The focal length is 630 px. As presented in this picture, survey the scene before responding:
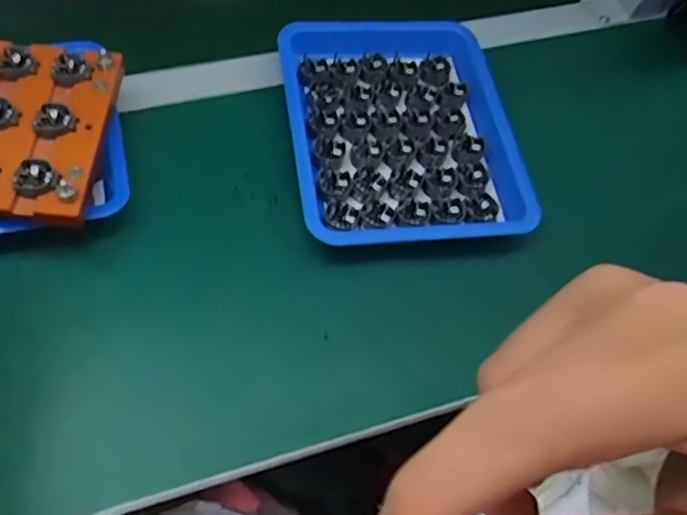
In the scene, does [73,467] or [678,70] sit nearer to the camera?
[73,467]

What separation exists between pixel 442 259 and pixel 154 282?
213 mm

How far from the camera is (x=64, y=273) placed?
0.435m

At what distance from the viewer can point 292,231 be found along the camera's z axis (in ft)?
1.549

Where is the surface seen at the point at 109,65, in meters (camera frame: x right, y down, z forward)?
(-0.174, -0.144, 0.453)

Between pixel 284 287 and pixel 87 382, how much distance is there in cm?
16.0

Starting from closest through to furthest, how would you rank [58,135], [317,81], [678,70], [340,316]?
[58,135]
[340,316]
[317,81]
[678,70]

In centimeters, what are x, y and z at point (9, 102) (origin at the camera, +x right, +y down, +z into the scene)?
(-23.6, -10.9, 42.1)

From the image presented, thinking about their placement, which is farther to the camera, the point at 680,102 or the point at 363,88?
the point at 680,102

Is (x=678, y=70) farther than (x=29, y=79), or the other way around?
(x=678, y=70)

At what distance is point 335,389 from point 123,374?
15.7 cm

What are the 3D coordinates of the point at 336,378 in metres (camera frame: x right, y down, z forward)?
(-0.006, 0.090, 0.469)

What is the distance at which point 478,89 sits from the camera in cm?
54.1

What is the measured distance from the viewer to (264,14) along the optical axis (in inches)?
56.55

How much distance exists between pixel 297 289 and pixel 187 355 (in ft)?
0.311

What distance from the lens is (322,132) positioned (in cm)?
49.9

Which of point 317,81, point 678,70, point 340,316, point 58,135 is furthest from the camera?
point 678,70

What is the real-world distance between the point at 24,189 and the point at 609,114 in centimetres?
62.5

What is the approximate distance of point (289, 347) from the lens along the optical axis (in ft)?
1.529

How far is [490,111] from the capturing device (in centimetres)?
53.0

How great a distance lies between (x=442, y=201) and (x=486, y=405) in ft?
1.228

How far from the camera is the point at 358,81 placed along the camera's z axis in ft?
1.757

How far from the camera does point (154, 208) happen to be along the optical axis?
45.9cm
